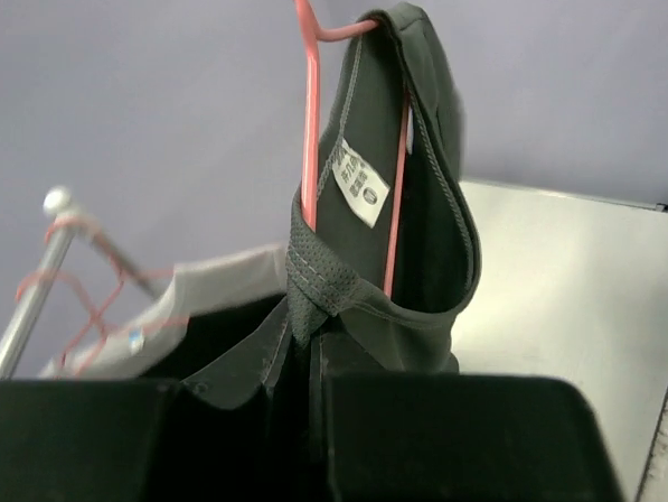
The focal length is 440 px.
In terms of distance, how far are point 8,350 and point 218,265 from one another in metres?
0.26

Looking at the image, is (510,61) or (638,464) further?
(510,61)

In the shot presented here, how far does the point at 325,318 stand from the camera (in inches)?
4.55

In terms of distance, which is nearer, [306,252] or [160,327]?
[306,252]

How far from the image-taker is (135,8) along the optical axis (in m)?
0.65

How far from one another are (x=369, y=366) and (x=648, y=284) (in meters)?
0.77

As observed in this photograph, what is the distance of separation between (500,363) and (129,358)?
1.770ft

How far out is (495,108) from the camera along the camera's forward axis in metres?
0.88

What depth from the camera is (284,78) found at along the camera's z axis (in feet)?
2.95

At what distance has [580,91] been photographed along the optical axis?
0.77 m

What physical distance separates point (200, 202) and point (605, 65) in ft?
2.38

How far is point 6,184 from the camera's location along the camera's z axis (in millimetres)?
571

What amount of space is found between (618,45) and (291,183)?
0.63 meters

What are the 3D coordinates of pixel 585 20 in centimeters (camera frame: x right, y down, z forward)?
(38.9, -35.5, 68.5)

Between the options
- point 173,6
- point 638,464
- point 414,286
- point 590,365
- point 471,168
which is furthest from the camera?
point 471,168

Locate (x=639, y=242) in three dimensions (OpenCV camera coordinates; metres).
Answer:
(0.513, -0.014, 0.743)

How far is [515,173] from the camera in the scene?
96.5cm

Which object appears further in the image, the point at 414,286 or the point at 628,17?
the point at 628,17

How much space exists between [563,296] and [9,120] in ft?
2.81

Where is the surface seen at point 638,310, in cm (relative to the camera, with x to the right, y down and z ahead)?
(46.1, 9.1, 66.7)

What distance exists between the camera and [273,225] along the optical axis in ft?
3.18

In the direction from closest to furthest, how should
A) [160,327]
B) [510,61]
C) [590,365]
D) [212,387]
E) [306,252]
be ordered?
[212,387] < [306,252] < [160,327] < [590,365] < [510,61]

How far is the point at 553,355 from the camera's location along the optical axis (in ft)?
2.17
